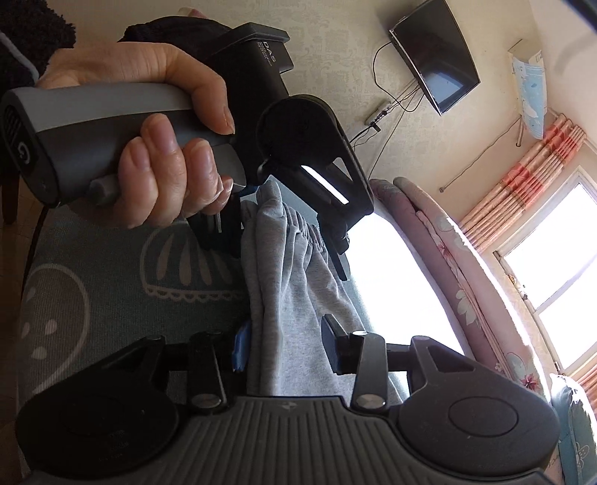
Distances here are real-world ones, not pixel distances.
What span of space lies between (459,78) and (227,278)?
6.147 feet

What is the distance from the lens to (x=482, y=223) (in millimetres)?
2078

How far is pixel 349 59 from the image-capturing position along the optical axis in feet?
3.781

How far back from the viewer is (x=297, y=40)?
1021 millimetres

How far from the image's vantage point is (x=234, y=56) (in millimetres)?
144

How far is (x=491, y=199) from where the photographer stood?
6.718 ft

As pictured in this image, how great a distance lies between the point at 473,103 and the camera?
1.511 metres

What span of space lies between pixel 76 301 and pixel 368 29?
61.83 inches

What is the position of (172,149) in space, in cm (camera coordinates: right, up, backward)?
(-4.6, 4.2, -9.8)

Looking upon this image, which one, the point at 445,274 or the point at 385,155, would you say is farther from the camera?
the point at 385,155

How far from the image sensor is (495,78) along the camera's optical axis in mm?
1335

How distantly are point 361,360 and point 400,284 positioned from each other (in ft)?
1.686

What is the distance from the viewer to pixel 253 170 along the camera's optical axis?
0.169 m

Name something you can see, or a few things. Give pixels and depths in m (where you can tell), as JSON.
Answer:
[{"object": "grey trousers", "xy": [294, 283]}, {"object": "wall-mounted television", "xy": [436, 56], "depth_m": 1.085}, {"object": "padded floral headboard", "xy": [447, 261], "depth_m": 0.958}]

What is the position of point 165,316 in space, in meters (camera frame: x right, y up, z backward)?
(-0.078, -0.038, -0.160)

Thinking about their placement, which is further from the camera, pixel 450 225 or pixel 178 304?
pixel 450 225

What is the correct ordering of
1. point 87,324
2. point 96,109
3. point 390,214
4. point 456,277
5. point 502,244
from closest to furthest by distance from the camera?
point 96,109 < point 87,324 < point 456,277 < point 390,214 < point 502,244

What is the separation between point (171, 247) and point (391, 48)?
1.588 metres
